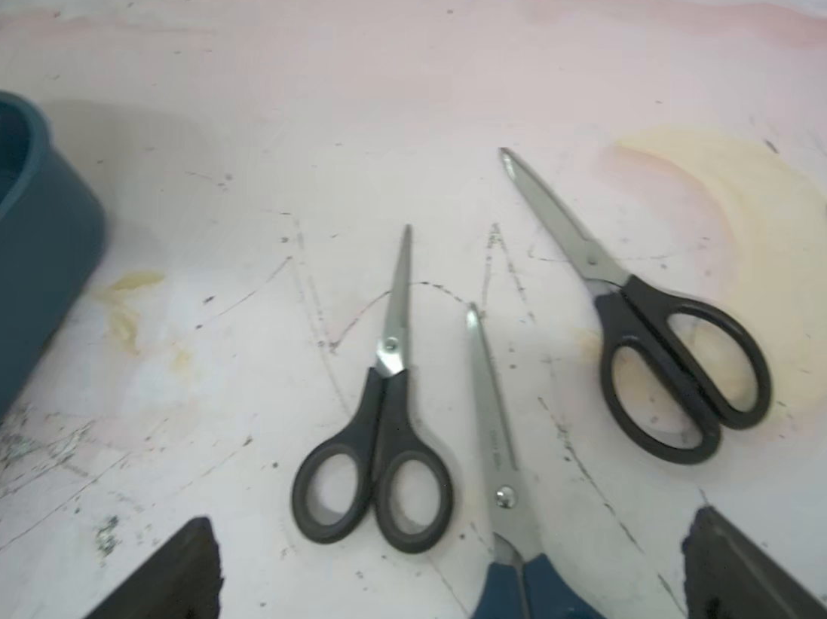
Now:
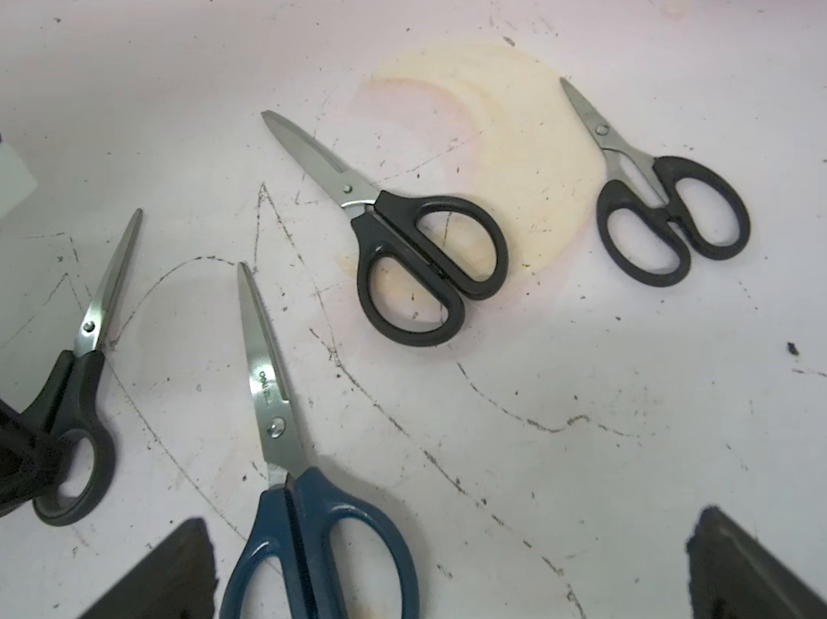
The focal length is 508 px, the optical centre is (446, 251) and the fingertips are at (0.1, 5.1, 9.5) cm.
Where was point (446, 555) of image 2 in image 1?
out of view
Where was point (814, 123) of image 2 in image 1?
out of view
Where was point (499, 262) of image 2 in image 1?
[761, 395]
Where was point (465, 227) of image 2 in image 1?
[715, 339]
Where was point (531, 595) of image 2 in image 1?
out of view
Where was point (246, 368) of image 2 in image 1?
[472, 420]
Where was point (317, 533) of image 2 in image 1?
out of view
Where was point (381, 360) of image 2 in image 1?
[615, 457]
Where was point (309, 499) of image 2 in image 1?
[539, 589]
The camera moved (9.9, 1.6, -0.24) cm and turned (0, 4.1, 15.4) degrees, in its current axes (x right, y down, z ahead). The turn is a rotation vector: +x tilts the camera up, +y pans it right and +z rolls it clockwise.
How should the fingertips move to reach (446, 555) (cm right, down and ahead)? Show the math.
Match in image 1: out of view, so can't triangulate
Estimated depth ≈ 17.7 cm
Right of the camera ≈ 0.0 cm
Down from the camera ≈ 9.9 cm
From the fingertips = (right, down, depth) - fingertips = (0.0, 9.9, 17.7) - (0.1, 5.1, 9.5) = (-0.1, 4.8, 8.2) cm
If I closed now, would that point be between the fingertips? no
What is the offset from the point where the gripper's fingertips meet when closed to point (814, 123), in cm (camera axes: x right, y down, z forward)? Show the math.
Match in image 1: out of view, so can't triangulate
Estimated depth ≈ 23.1 cm
Right of the camera ≈ 16.8 cm
Down from the camera ≈ -5.5 cm
From the fingertips = (right, down, depth) - fingertips = (16.8, -5.5, 23.1) - (0.1, 5.1, 9.5) = (16.7, -10.6, 13.6) cm
If I closed now, would that point be between the fingertips? no
